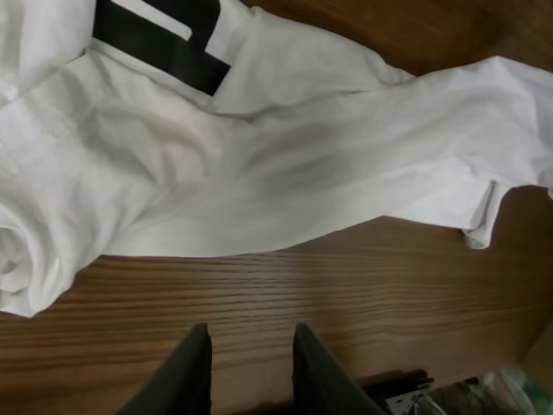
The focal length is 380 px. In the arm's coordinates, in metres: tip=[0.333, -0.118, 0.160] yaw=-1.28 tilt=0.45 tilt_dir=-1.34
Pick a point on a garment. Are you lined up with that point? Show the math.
Garment: at (120, 127)
Spot straight below the gripper: (147, 168)
Gap right in the image ≈ -0.009 m
Gap up in the image ≈ 0.021 m
Image right, in the arm's axes = (cos(yaw), sin(yaw)) = (cos(-1.28), sin(-1.28)) = (0.287, -0.958)
Image up, in the arm's axes = (-sin(yaw), cos(yaw)) = (0.958, 0.287)
Move = gap right × image right + gap up × image up = -0.009 × (0.287, -0.958) + 0.021 × (0.958, 0.287) = (0.018, 0.015) m
Target = tip + move = (0.333, -0.118) + (0.018, 0.015) = (0.351, -0.103) m
Distance to move = √(0.018² + 0.015²) = 0.023 m
Lined up (within 0.02 m)? 0.023 ≥ 0.02, so no
